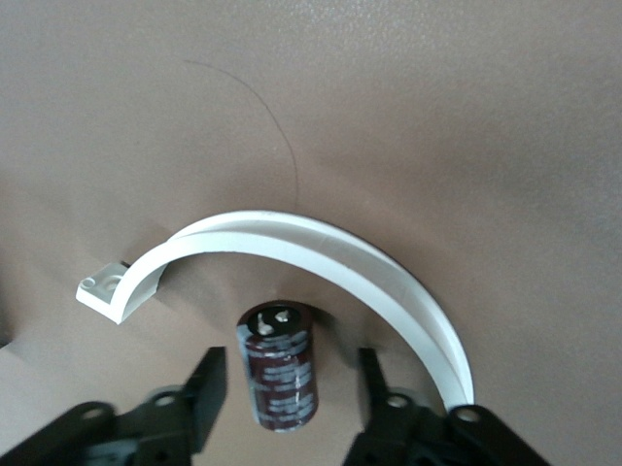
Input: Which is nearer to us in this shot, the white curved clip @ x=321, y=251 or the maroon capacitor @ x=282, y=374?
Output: Comparing the white curved clip @ x=321, y=251 with the maroon capacitor @ x=282, y=374, the nearer to the camera is the white curved clip.
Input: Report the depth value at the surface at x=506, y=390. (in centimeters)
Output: The surface at x=506, y=390 lies at roughly 14.0 centimeters from the camera.
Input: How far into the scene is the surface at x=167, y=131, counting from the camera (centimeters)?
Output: The distance between the lens and the surface at x=167, y=131 is 14.4 centimeters.
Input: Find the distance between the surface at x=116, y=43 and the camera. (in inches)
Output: The surface at x=116, y=43 sits 5.4 inches from the camera.
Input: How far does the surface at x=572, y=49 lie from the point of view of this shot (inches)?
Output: The surface at x=572, y=49 sits 3.7 inches from the camera.
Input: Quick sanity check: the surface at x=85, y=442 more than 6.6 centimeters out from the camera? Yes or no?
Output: yes
